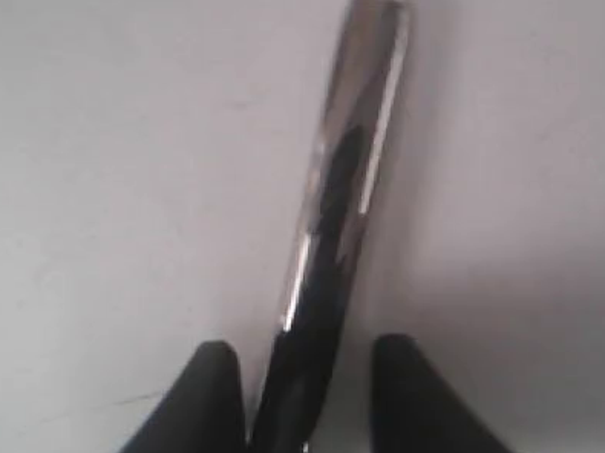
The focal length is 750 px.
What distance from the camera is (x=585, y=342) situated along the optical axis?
12.9 cm

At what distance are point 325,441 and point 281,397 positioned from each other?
2.8 centimetres

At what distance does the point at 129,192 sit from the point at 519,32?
0.074 m

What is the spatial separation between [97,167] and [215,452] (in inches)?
2.54

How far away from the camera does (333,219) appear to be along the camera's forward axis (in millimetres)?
128

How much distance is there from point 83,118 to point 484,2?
0.074 meters

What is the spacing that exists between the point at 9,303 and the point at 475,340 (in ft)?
0.274

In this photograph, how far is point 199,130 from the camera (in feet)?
0.443

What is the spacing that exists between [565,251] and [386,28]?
0.160ft

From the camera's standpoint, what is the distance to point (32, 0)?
137 mm

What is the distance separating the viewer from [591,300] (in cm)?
12.9

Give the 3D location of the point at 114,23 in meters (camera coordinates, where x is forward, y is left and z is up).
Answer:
(0.136, 0.034, 0.036)

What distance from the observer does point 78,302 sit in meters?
0.137

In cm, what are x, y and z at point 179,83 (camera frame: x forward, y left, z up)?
(13.5, 2.2, 2.6)

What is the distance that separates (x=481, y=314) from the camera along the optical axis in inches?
5.14

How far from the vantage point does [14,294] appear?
0.450 feet

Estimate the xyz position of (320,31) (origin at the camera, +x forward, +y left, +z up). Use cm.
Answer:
(13.3, -0.3, 3.4)

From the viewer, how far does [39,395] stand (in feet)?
0.450
